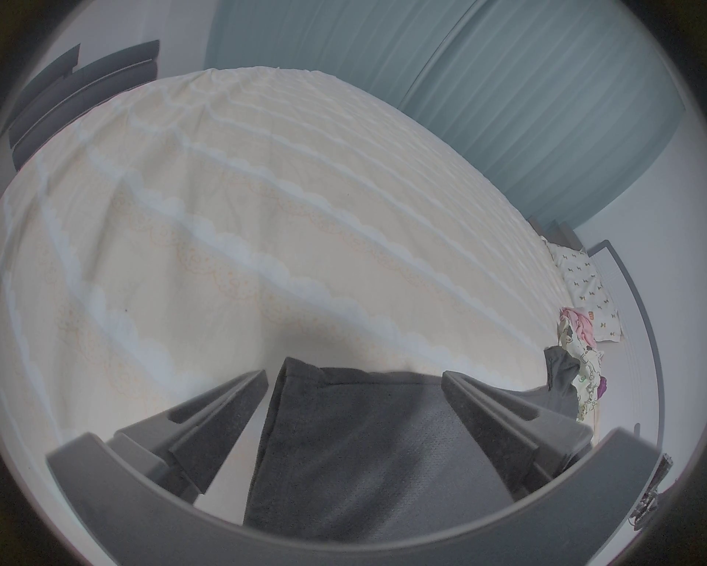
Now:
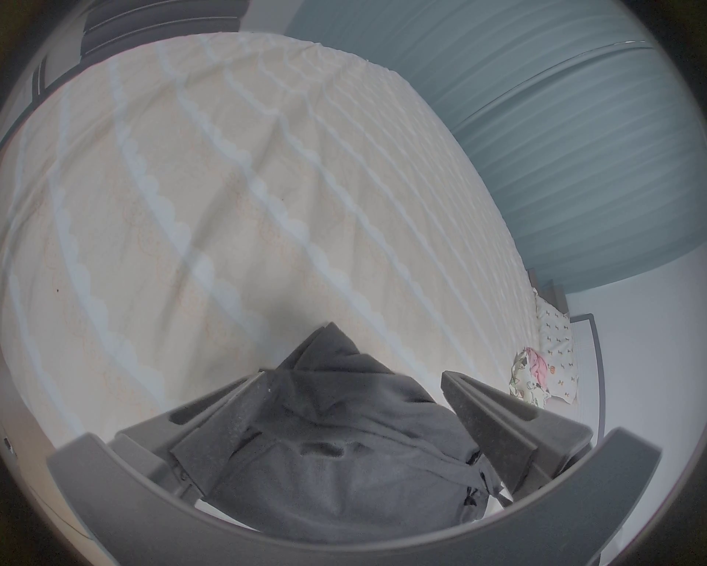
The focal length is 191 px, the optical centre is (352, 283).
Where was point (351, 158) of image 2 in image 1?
[248, 177]
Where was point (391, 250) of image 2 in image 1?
[348, 299]
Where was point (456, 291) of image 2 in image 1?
[474, 301]
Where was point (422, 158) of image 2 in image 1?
[368, 140]
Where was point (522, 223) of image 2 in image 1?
[505, 174]
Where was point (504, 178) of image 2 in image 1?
[470, 136]
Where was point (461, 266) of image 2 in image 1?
[468, 259]
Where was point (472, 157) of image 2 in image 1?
[430, 127]
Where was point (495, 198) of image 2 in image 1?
[469, 160]
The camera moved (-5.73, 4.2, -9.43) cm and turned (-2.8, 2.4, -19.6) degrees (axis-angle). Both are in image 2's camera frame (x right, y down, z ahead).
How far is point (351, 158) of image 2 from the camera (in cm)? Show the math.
Match in image 1: (248, 177)
Lens distortion: too large to triangulate
Estimated depth: about 22.5 cm
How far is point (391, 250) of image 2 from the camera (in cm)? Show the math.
Match in image 1: (348, 299)
Lens distortion: small
With the camera's turn undone = (348, 299) rotated by (2.8, -2.4, 19.6) degrees = (337, 286)
Shift in x = 337 - 391 = -54 px
Pixels from centre = 337 - 352 = -15 px
Depth = (focal length * move right - pixels from centre * move ahead) / shift = (191 * (-5.73) - (-15) * (-9.43)) / (-54) = (-1094.43 - 141.45) / (-54) = -1235.88 / (-54) = 22.9 cm
